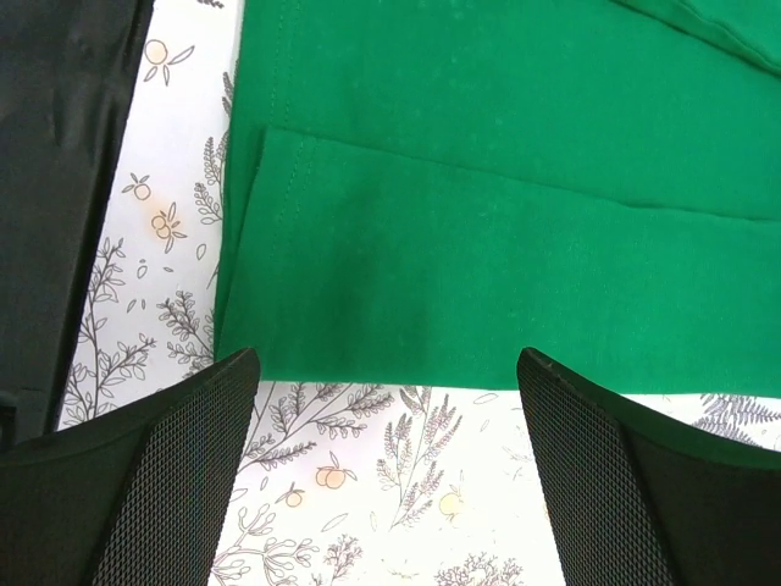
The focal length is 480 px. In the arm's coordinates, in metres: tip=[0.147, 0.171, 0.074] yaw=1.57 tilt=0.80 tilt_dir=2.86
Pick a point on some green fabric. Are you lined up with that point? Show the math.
Green fabric: pixel (421, 250)
Where the gripper would land if lowered straight down: (352, 329)
Offset right in the image ≈ 0.031 m
Offset up in the image ≈ 0.033 m
Image right, in the arm's axes = (cos(yaw), sin(yaw)) = (cos(1.57), sin(1.57)) = (0.001, 1.000)
Image up, in the arm's axes = (-sin(yaw), cos(yaw)) = (-1.000, 0.001)
Move = offset right × image right + offset up × image up = 0.031 × (0.001, 1.000) + 0.033 × (-1.000, 0.001) = (-0.033, 0.031) m
Goal = tip + move = (0.147, 0.171) + (-0.033, 0.031) = (0.114, 0.202) m
Distance to move = √((-0.033)² + 0.031²) = 0.045 m
Lined up (within 0.02 m)? 0.045 ≥ 0.02, so no
